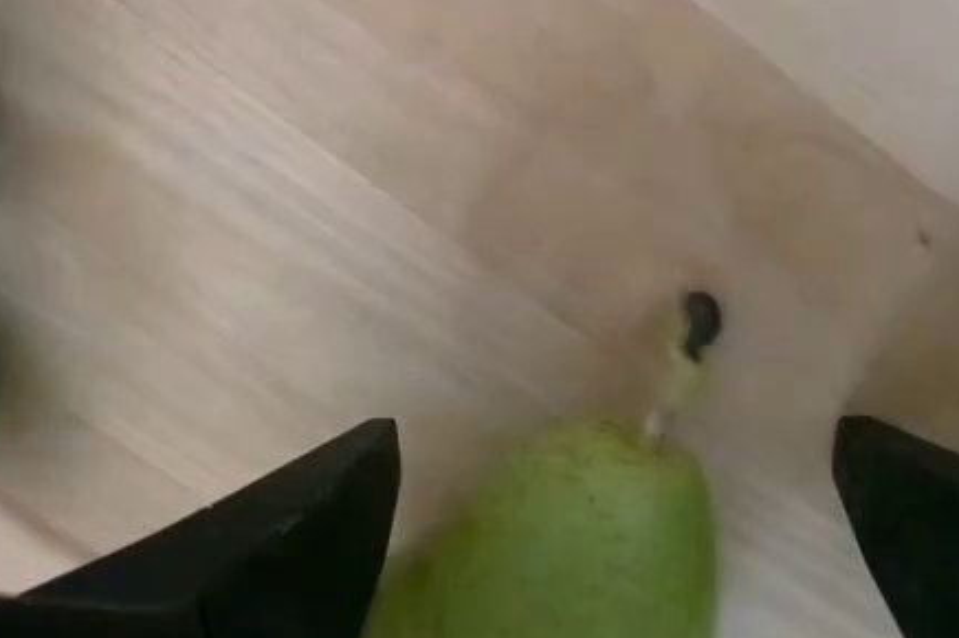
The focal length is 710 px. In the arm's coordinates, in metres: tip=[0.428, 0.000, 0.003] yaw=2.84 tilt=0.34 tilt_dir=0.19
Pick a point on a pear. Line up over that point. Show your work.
Pear: at (548, 562)
Going straight down, the gripper lands at: (619, 443)
Error right in the image ≈ -0.002 m
Error up in the image ≈ 0.004 m
Image right, in the arm's axes = (cos(yaw), sin(yaw)) = (cos(2.84), sin(2.84)) = (-0.955, 0.297)
Image up, in the arm's axes = (-sin(yaw), cos(yaw)) = (-0.297, -0.955)
Move = error right · image right + error up · image up = -0.002 · (-0.955, 0.297) + 0.004 · (-0.297, -0.955) = (0.001, -0.004) m
Target = tip + move = (0.428, 0.000) + (0.001, -0.004) = (0.429, -0.004) m
Length of the move = √(0.001² + (-0.004)²) = 0.004 m
Lined up already (within 0.02 m)? 0.004 < 0.02, so yes
